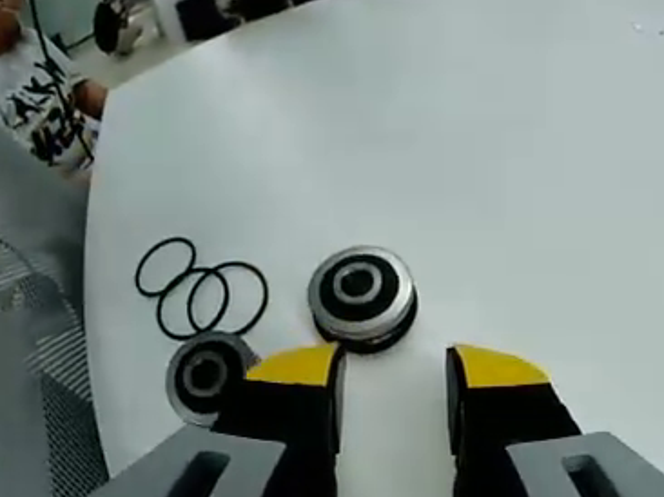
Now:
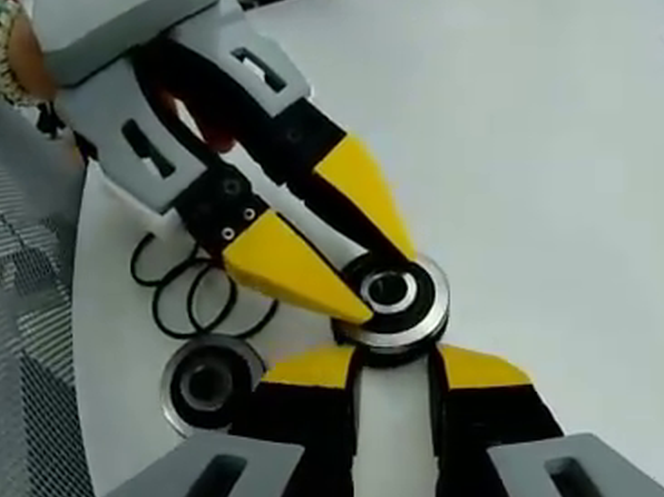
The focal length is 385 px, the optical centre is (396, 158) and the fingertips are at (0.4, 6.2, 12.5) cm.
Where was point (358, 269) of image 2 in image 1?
[334, 265]
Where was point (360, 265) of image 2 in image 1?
[335, 262]
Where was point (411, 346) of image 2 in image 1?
[381, 333]
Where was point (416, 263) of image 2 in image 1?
[385, 257]
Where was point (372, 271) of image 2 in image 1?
[346, 266]
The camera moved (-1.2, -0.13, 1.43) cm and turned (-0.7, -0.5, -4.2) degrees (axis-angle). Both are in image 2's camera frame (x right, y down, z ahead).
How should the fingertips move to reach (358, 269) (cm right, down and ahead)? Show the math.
Same point in image 1: (334, 265)
Lens distortion: small
Without the rotation = (334, 265) rotated by (0.7, 0.5, 4.2) degrees = (330, 255)
Parallax in x = 330 - 358 = -28 px
Pixels from centre = 330 - 396 = -66 px
Depth = (focal length * move right - pixels from centre * move ahead) / parallax = (385 * (-1.2) - (-66) * 1.43) / (-28) = (-462 - (-94.38)) / (-28) = -367.62 / (-28) = 13.1 cm
Right of the camera = (x - centre x) * depth / focal length = (358 - 396) * 13.1 / 385 = -1.3 cm
Down from the camera = (y - centre y) * depth / focal length = (269 - 158) * 13.1 / 385 = 3.8 cm
From the fingertips = (right, down, depth) - fingertips = (-1.3, 3.8, 13.1) - (0.4, 6.2, 12.5) = (-1.7, -2.4, 0.6) cm
Would the fingertips close on that exact spot? no
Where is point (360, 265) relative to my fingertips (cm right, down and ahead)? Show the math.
Same point in image 1: (335, 262)
Lens distortion: small
Without the rotation = (335, 262) rotated by (0.7, 0.5, 4.2) degrees = (331, 252)
Parallax in x = 331 - 360 = -29 px
Pixels from centre = 331 - 396 = -65 px
Depth = (focal length * move right - pixels from centre * move ahead) / parallax = (385 * (-1.2) - (-65) * 1.43) / (-29) = (-462 - (-92.95)) / (-29) = -369.05 / (-29) = 12.7 cm
Right of the camera: about -1.2 cm
Down from the camera: about 3.7 cm
From the fingertips = (right, down, depth) - fingertips = (-1.2, 3.7, 12.7) - (0.4, 6.2, 12.5) = (-1.6, -2.5, 0.2) cm
Would the fingertips close on that exact spot? no
